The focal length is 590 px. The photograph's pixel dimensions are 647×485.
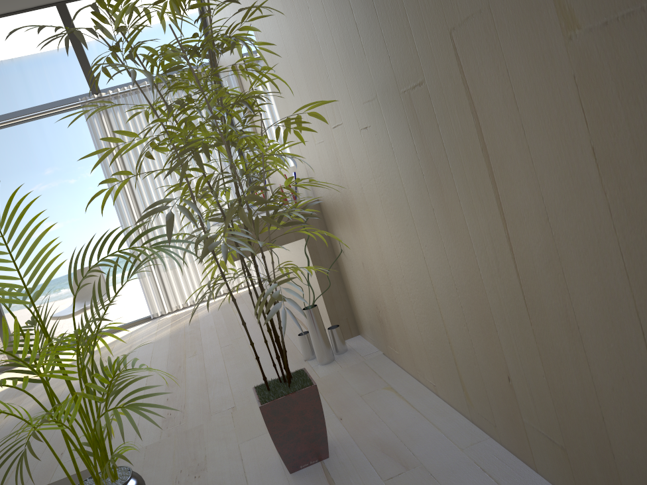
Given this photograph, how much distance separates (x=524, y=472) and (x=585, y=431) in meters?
0.39

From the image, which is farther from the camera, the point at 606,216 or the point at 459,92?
the point at 459,92

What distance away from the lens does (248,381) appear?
9.96 ft

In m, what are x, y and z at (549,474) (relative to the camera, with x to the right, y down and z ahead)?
(0.59, 0.60, 1.57)

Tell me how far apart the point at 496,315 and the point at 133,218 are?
4.33 m

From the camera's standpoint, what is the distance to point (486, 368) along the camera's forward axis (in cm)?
173

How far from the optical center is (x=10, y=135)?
46.6 ft

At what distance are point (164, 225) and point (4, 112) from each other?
14.6 m

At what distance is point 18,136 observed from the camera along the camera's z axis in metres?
14.3

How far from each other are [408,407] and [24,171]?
47.7 feet

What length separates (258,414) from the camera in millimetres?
2592

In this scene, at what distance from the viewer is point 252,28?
6.42ft

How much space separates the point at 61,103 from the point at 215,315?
2.37m

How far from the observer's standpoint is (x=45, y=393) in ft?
13.3

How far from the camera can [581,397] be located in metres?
1.29

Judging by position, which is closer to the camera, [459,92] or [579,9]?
[579,9]

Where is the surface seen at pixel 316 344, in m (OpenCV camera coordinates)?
(-0.03, 0.50, 2.93)

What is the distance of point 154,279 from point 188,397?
2.46 meters

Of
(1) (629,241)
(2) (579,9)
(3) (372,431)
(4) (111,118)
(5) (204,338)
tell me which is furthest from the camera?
(4) (111,118)

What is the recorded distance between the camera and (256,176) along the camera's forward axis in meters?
1.84

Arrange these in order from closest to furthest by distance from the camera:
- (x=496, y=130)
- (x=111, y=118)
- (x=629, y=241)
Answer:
(x=629, y=241) < (x=496, y=130) < (x=111, y=118)

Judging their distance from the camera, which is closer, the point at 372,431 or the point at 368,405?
the point at 372,431

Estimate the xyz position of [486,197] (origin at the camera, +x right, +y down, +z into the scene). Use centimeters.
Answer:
(39, -11, 139)
